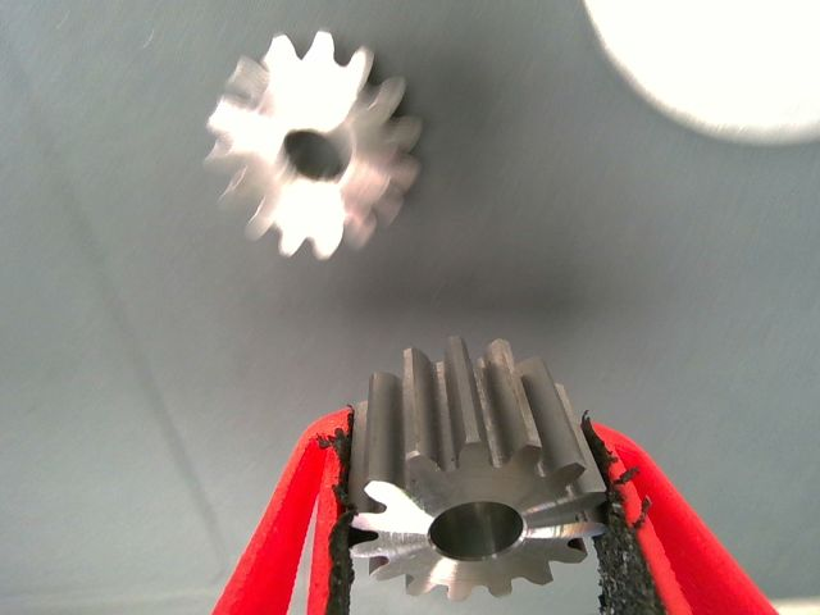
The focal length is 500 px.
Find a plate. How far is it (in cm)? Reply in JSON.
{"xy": [716, 64], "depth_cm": 13.8}
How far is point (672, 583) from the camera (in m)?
0.065
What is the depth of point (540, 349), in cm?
18.8
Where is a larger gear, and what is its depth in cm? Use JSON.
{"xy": [314, 145], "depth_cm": 12.4}
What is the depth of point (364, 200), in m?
0.127
